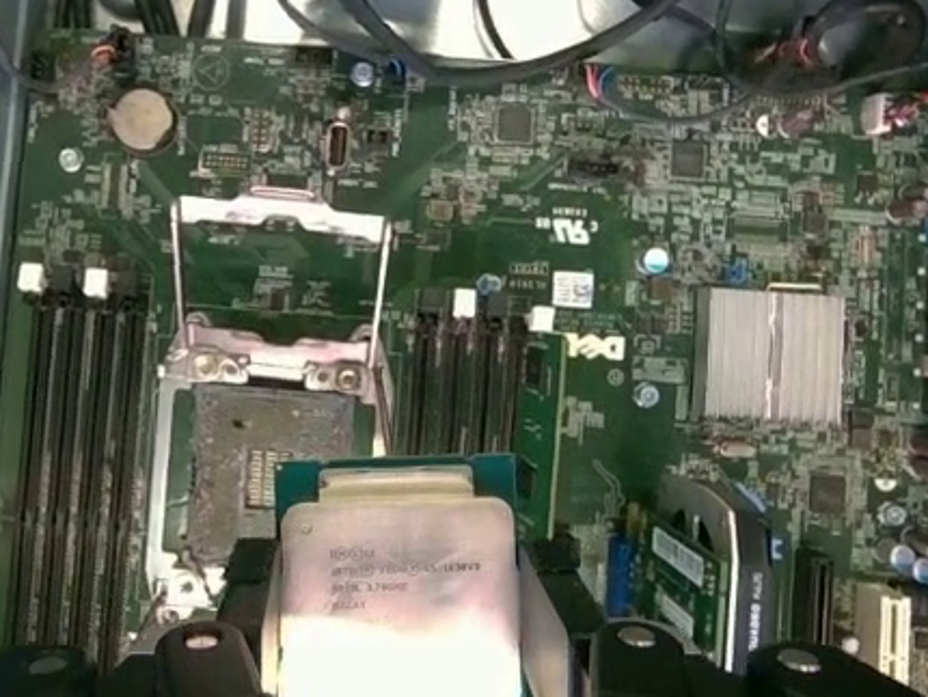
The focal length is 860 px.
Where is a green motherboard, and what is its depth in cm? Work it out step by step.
Location: (583, 264)
Edges: (5, 345), (917, 380)
Size in pixels = √((917 - 5)² + (380 - 345)²) = 913 px
Real size ≈ 30.0 cm
Depth = focal length × real size / size in pixels = 860 × 30.0 / 913 = 28.3 cm
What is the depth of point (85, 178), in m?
0.284
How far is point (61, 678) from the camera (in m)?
0.100
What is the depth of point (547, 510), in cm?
24.6
